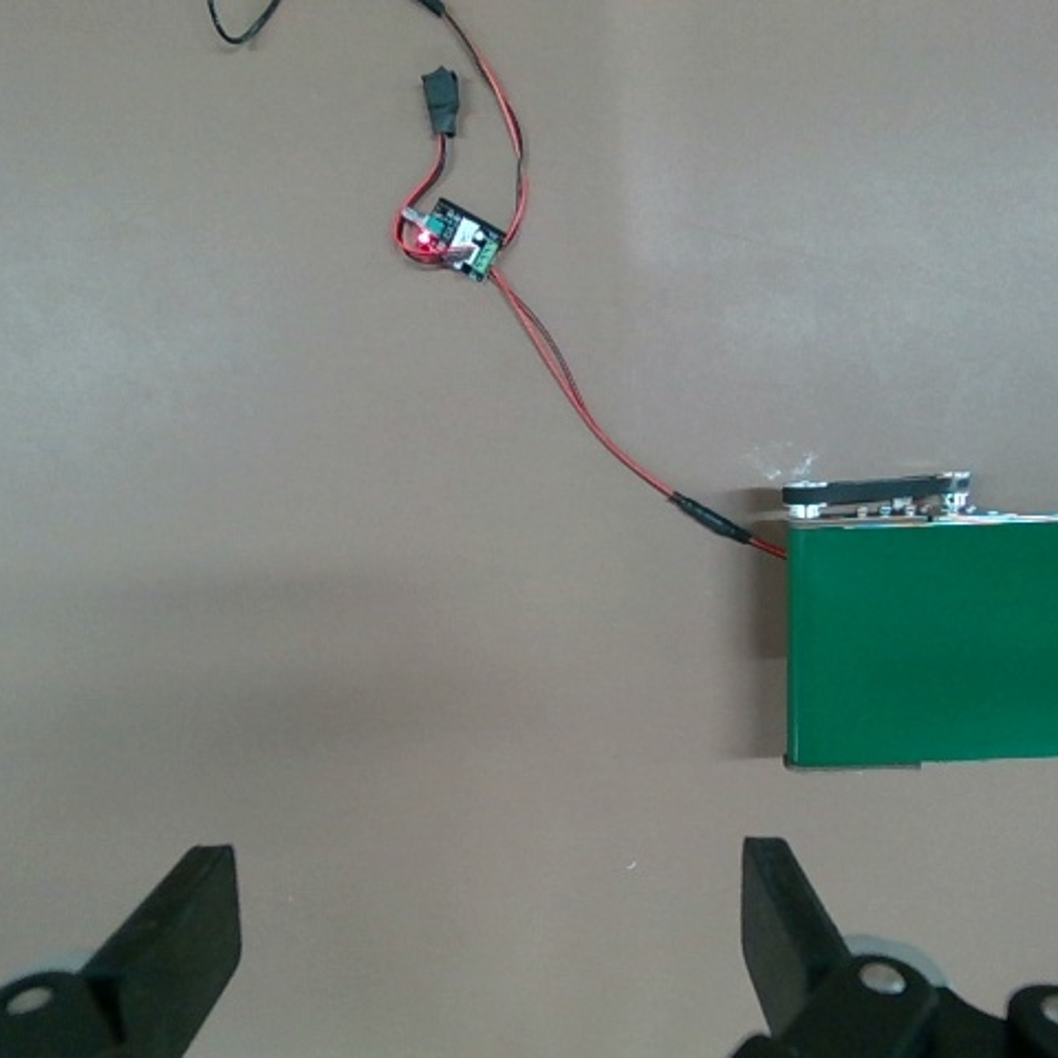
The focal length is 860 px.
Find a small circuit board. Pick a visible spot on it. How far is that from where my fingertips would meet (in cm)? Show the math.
Where the fingertips would meet: at (495, 861), depth ~ 16.4 cm
Small circuit board: at (470, 241), depth ~ 54.4 cm
Ahead = object depth - fingertip depth = 54.4 - 16.4 = 38.0 cm
Right of the fingertips ~ -4.0 cm
Down from the fingertips ~ -25.2 cm
Straight-line distance = sqrt(ahead**2 + right**2 + down**2) = sqrt(38.0**2 + (-4.0)**2 + (-25.2)**2) = 45.8 cm
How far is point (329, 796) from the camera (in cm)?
61.3
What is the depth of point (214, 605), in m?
0.595
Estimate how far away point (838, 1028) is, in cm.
9.5
